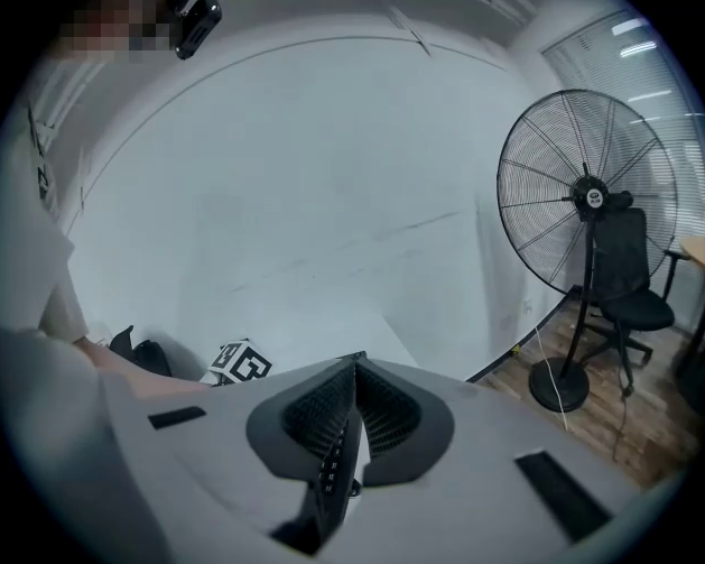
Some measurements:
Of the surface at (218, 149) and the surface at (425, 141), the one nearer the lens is the surface at (218, 149).
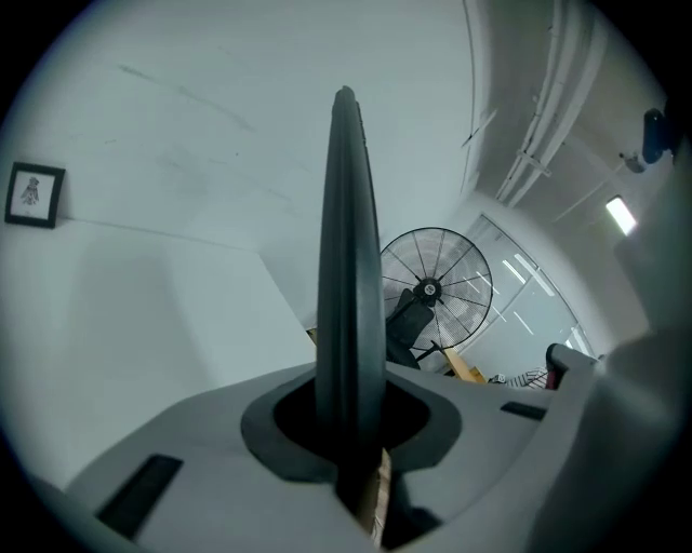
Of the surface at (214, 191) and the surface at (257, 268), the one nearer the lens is the surface at (214, 191).
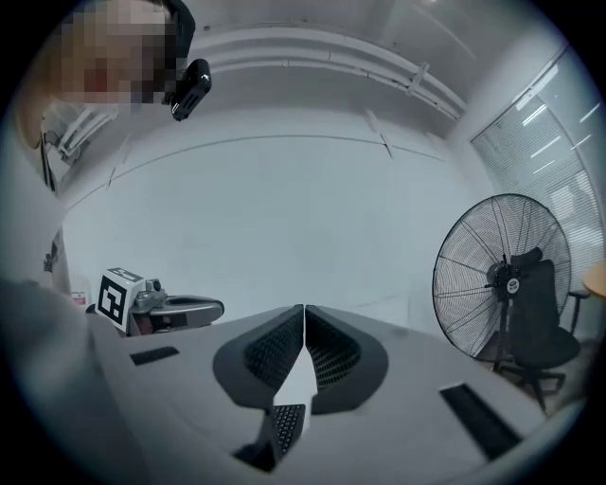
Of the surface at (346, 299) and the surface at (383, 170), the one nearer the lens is the surface at (346, 299).
